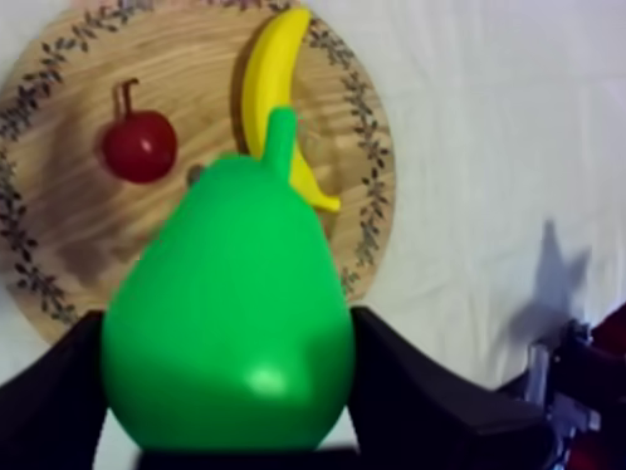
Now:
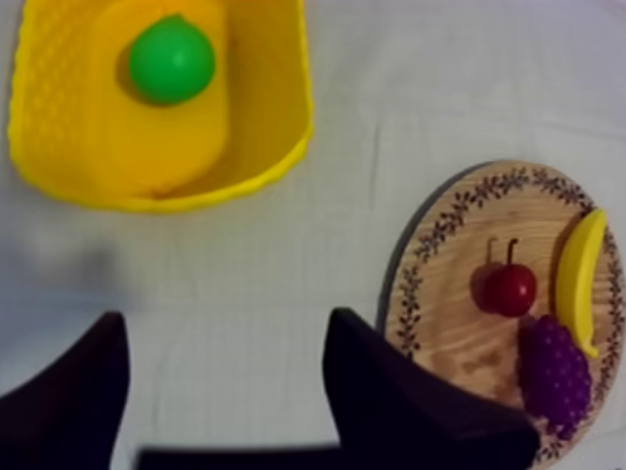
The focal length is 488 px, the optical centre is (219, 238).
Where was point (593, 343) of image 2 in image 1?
[333, 190]
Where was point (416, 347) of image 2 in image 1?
[32, 244]
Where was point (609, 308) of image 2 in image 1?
[356, 139]
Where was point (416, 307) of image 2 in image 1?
[17, 197]
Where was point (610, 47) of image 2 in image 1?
out of view
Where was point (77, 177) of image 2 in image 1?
out of view
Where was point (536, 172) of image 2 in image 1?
out of view
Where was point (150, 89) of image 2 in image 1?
out of view
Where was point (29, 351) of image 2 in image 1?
out of view
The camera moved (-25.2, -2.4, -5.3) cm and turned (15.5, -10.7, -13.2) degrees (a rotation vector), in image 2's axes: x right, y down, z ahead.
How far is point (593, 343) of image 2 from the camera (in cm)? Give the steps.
In image 1: (333, 190)
Lens distortion: too large to triangulate
Estimated depth ≈ 40.8 cm
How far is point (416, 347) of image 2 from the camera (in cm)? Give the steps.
In image 1: (32, 244)
Lens distortion: too large to triangulate
Estimated depth ≈ 39.3 cm
